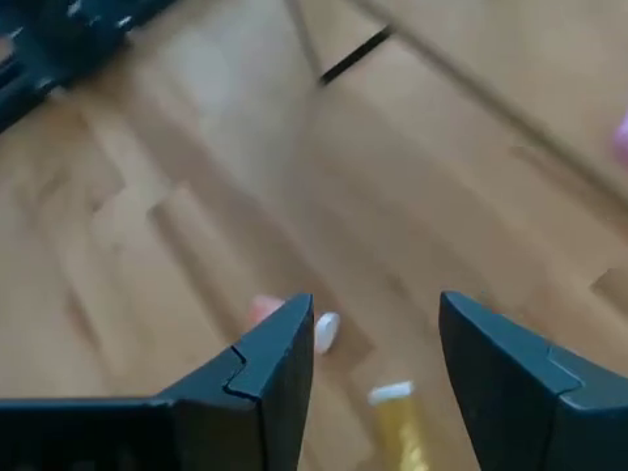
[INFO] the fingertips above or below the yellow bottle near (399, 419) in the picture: above
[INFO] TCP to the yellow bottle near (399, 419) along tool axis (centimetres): 12.4
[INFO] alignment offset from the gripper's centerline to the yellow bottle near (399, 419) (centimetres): right by 2.6, then down by 15.8
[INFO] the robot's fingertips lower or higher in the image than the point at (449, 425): higher
